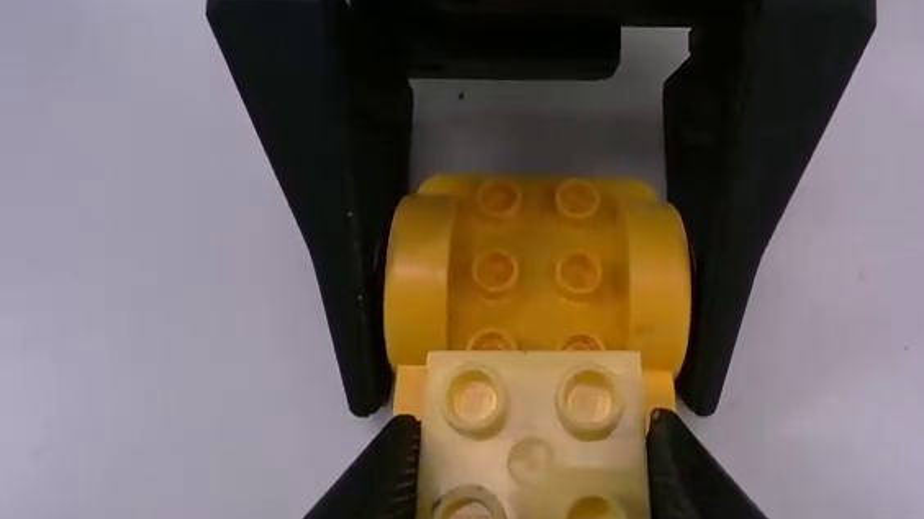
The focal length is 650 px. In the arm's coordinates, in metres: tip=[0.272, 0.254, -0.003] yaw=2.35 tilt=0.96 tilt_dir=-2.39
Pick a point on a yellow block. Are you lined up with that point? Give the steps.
Yellow block: at (500, 264)
Spot straight below the gripper: (530, 449)
Error right in the picture ≈ -0.005 m
Error up in the picture ≈ 0.035 m
Picture right, in the arm's axes = (cos(yaw), sin(yaw)) = (cos(2.35), sin(2.35)) = (-0.703, 0.711)
Picture up, in the arm's axes = (-sin(yaw), cos(yaw)) = (-0.711, -0.703)
Move = error right · picture right + error up · picture up = -0.005 · (-0.703, 0.711) + 0.035 · (-0.711, -0.703) = (-0.021, -0.028) m
Target = tip + move = (0.272, 0.254) + (-0.021, -0.028) = (0.251, 0.226) m
Length of the move = √((-0.021)² + (-0.028)²) = 0.035 m
Lined up (within 0.02 m)? 0.035 ≥ 0.02, so no
